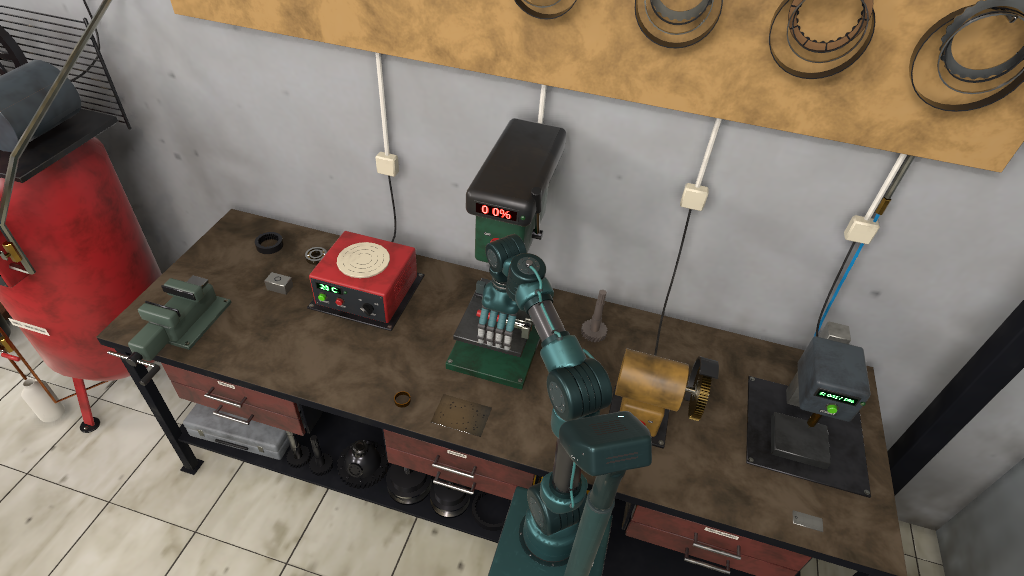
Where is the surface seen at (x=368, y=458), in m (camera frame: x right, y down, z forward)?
(-0.543, 0.646, 2.361)

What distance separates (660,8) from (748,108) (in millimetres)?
368

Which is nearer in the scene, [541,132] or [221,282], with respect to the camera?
[541,132]

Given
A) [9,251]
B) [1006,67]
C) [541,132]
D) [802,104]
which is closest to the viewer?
[1006,67]

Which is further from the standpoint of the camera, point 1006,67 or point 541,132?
point 541,132

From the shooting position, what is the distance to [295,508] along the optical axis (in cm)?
255.0

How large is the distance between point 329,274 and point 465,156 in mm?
603

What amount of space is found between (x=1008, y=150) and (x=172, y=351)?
7.958 ft

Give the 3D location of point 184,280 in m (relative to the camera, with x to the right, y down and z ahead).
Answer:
(-1.178, -0.027, 2.243)

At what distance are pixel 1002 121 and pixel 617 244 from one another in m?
1.06

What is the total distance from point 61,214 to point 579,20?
5.934 ft

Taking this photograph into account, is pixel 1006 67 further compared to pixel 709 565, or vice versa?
pixel 709 565

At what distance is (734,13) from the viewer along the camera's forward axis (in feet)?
4.93

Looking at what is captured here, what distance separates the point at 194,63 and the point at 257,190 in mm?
509

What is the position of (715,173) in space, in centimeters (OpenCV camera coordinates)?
(60.2, -33.9, 184.5)

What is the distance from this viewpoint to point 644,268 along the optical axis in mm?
2158

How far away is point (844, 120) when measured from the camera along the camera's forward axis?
62.79 inches

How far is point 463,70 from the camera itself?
1858 millimetres

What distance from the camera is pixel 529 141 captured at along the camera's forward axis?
177.2 centimetres

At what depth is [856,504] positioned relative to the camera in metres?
1.77

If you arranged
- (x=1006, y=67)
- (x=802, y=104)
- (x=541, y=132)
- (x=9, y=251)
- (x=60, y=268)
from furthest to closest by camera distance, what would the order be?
1. (x=60, y=268)
2. (x=9, y=251)
3. (x=541, y=132)
4. (x=802, y=104)
5. (x=1006, y=67)

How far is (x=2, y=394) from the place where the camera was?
2.85 metres

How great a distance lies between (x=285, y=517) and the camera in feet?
8.27
